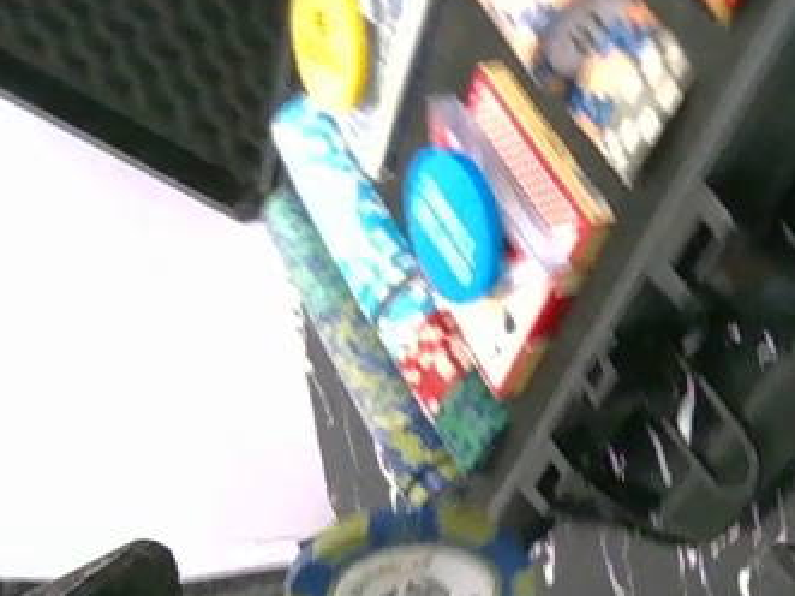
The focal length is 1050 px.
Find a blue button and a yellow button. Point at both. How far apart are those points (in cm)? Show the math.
Blue button: at (455, 227), depth: about 32.5 cm
Yellow button: at (327, 34), depth: about 37.1 cm
Gap in the image plane: about 9.2 cm
Depth gap = 37.1 - 32.5 = 4.6 cm
Total distance = sqrt(gap in the image plane^2 + depth gap^2) = sqrt(9.2^2 + 4.6^2) = 10.3 cm
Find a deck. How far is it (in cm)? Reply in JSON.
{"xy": [534, 162], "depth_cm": 30.7}
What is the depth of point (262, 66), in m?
0.479
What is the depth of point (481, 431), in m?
0.380
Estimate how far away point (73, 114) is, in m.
0.530
